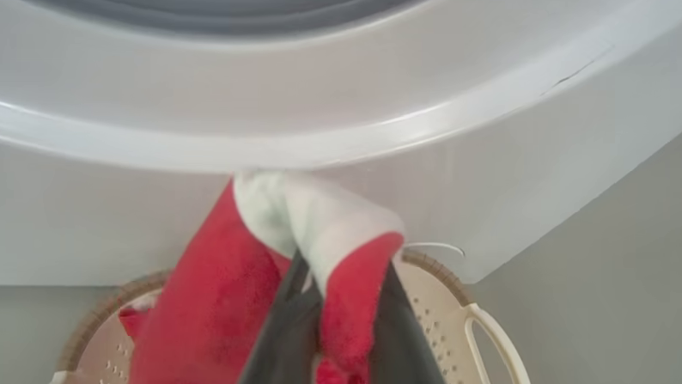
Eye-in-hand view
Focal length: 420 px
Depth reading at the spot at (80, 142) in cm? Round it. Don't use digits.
twenty-two centimetres
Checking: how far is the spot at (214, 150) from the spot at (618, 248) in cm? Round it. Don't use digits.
fifty-eight centimetres
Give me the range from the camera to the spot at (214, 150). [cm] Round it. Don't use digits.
twenty-four centimetres
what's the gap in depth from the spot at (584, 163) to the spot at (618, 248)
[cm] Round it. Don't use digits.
thirty-one centimetres
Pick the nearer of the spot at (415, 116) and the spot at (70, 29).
the spot at (70, 29)
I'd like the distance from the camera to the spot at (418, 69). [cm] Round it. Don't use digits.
twenty-one centimetres
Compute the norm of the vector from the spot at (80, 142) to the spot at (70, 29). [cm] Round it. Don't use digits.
seven centimetres
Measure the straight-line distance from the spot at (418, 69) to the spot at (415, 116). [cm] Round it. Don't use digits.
three centimetres
